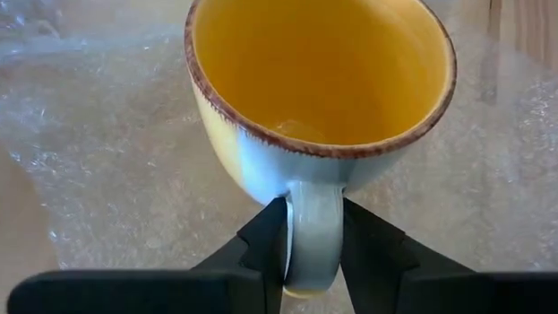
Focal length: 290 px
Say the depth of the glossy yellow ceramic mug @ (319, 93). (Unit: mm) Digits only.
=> 149
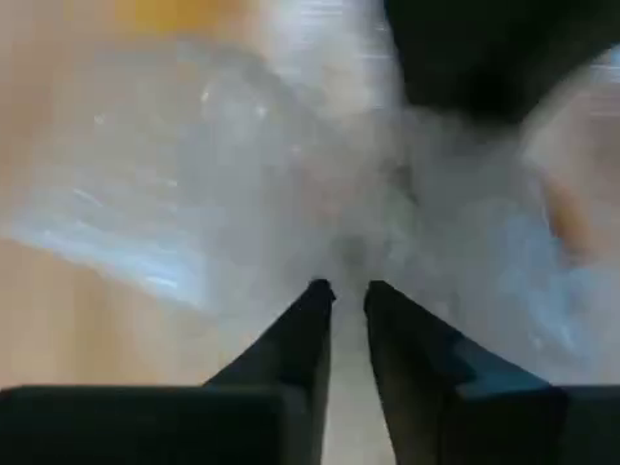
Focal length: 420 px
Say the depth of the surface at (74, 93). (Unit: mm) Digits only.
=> 196
